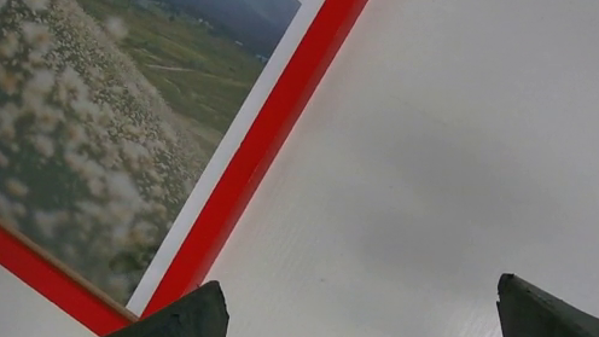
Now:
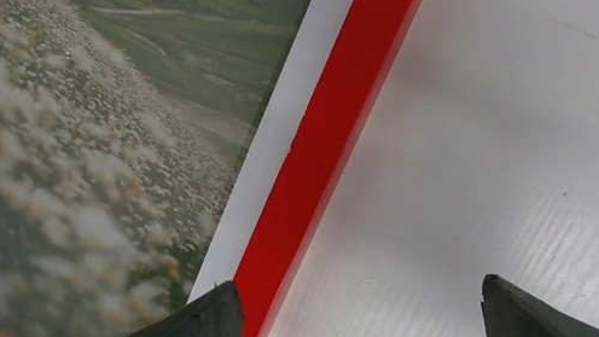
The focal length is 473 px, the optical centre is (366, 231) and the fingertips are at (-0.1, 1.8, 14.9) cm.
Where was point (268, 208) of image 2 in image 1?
[223, 178]
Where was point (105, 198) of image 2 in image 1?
[130, 168]
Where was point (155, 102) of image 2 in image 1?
[169, 116]
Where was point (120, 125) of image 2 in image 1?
[147, 127]
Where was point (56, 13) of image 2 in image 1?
[123, 65]
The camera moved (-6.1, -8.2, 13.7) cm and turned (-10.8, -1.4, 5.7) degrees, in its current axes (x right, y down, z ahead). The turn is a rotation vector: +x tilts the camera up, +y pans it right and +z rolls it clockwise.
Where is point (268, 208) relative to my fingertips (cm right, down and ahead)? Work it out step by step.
In image 1: (223, 178)
Lens distortion: small
With the camera's turn undone = (223, 178) rotated by (10.8, 1.4, -5.7) degrees = (221, 100)
Parallax in y = 100 − 208 = -108 px
Pixels from centre = 100 − 231 = -131 px
Depth = (focal length × move down − pixels from centre × move ahead) / parallax = (473 × (-8.2) − (-131) × 13.7) / (-108) = (-3878.6 − (-1794.7)) / (-108) = -2083.9 / (-108) = 19.3 cm
Right of the camera = (x − centre x) × depth / focal length = (268 − 366) × 19.3 / 473 = -4.0 cm
Down from the camera = (y − centre y) × depth / focal length = (208 − 231) × 19.3 / 473 = -0.9 cm
From the fingertips = (right, down, depth) − fingertips = (-4.0, -0.9, 19.3) − (-0.1, 1.8, 14.9) = (-3.9, -2.7, 4.4) cm
Between the fingers? no
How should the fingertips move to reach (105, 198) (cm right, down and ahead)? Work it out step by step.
In image 1: (130, 168)
Lens distortion: small
With the camera's turn undone = (130, 168) rotated by (10.8, 1.4, -5.7) degrees = (126, 100)
Parallax in y = 100 − 198 = -98 px
Pixels from centre = 100 − 231 = -131 px
Depth = (focal length × move down − pixels from centre × move ahead) / parallax = (473 × (-8.2) − (-131) × 13.7) / (-98) = (-3878.6 − (-1794.7)) / (-98) = -2083.9 / (-98) = 21.3 cm
Right of the camera = (x − centre x) × depth / focal length = (105 − 366) × 21.3 / 473 = -11.8 cm
Down from the camera = (y − centre y) × depth / focal length = (198 − 231) × 21.3 / 473 = -1.5 cm
From the fingertips = (right, down, depth) − fingertips = (-11.8, -1.5, 21.3) − (-0.1, 1.8, 14.9) = (-11.7, -3.3, 6.4) cm
Between the fingers? no
